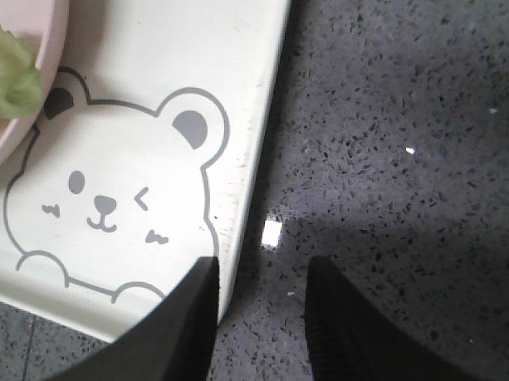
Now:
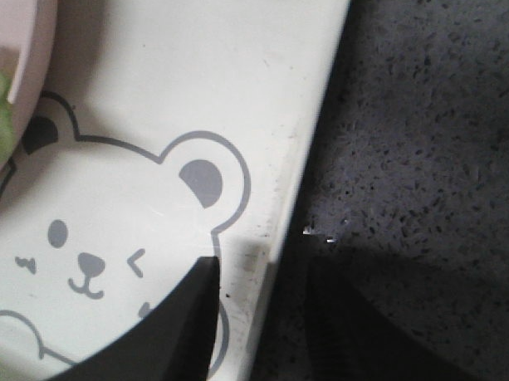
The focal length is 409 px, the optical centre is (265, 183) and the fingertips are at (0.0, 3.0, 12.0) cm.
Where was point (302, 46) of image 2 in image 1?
[264, 12]
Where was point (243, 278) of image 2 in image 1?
[227, 201]
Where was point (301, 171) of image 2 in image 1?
[268, 112]
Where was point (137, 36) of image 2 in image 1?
[133, 16]
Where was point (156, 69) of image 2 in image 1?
[150, 41]
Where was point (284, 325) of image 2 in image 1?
[261, 238]
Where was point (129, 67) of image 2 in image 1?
[128, 41]
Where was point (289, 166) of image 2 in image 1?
[258, 108]
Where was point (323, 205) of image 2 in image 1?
[287, 139]
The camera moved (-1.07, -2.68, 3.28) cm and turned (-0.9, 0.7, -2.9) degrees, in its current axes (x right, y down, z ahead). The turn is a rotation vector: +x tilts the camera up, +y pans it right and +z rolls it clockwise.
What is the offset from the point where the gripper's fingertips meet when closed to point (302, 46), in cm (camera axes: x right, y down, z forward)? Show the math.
Same point in image 1: (264, 12)
Lens distortion: small
With the camera's turn undone = (264, 12) rotated by (0.9, -0.7, 2.9) degrees = (268, 4)
Shift in y = 4 - 46 = -42 px
Pixels from centre = 4 - 183 = -179 px
Depth = (focal length * move down - pixels from centre * move ahead) / shift = (409 * (-2.68) - (-179) * 3.28) / (-42) = (-1096.12 - (-587.12)) / (-42) = -509 / (-42) = 12.1 cm
Right of the camera = (x - centre x) * depth / focal length = (302 - 265) * 12.1 / 409 = 1.1 cm
Down from the camera = (y - centre y) * depth / focal length = (46 - 183) * 12.1 / 409 = -4.1 cm
From the fingertips = (right, down, depth) - fingertips = (1.1, -4.1, 12.1) - (0.0, 3.0, 12.0) = (1.1, -7.1, 0.1) cm
Would closing now pinch that exact spot? no
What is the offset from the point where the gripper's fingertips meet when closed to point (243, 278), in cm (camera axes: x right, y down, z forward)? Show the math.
Same point in image 1: (227, 201)
Lens distortion: small
With the camera's turn undone = (227, 201) rotated by (0.9, -0.7, 2.9) degrees = (221, 193)
Shift in y = 193 - 278 = -85 px
Pixels from centre = 193 - 183 = 10 px
Depth = (focal length * move down - pixels from centre * move ahead) / shift = (409 * (-2.68) - 10 * 3.28) / (-85) = (-1096.12 - 32.8) / (-85) = -1128.92 / (-85) = 13.3 cm
Right of the camera = (x - centre x) * depth / focal length = (243 - 265) * 13.3 / 409 = -0.7 cm
Down from the camera = (y - centre y) * depth / focal length = (278 - 183) * 13.3 / 409 = 3.1 cm
From the fingertips = (right, down, depth) - fingertips = (-0.7, 3.1, 13.3) - (0.0, 3.0, 12.0) = (-0.7, 0.1, 1.3) cm
Would closing now pinch that exact spot? maybe
